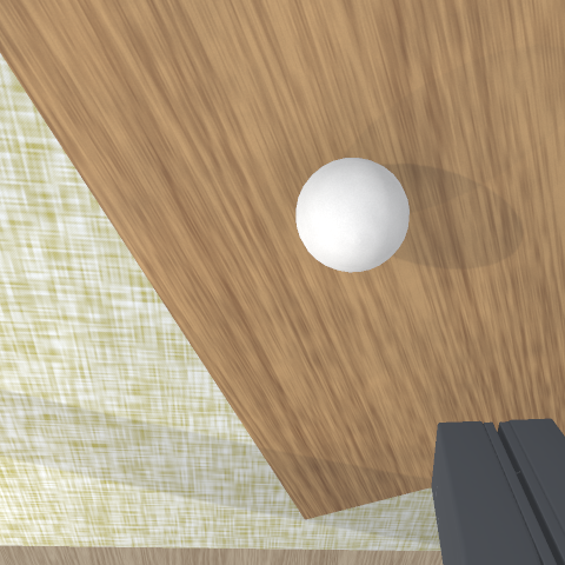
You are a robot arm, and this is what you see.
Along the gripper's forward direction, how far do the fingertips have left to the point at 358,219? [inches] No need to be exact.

7 inches

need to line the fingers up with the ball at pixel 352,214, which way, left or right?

left

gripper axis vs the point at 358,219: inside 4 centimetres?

yep

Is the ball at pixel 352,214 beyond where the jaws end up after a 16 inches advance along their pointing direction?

nope

